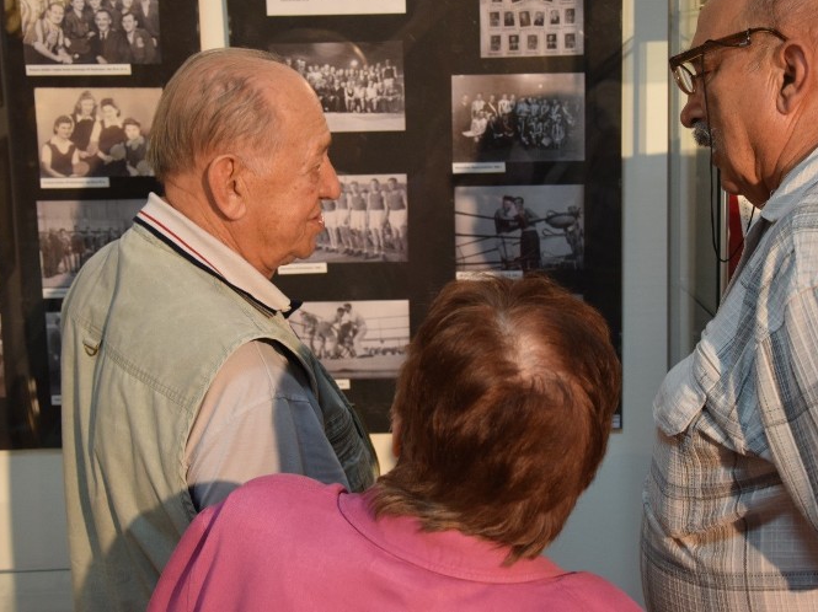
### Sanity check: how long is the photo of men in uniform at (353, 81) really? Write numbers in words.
Nineteen centimetres

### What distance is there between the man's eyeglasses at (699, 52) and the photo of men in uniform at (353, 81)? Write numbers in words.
Sixty-five centimetres

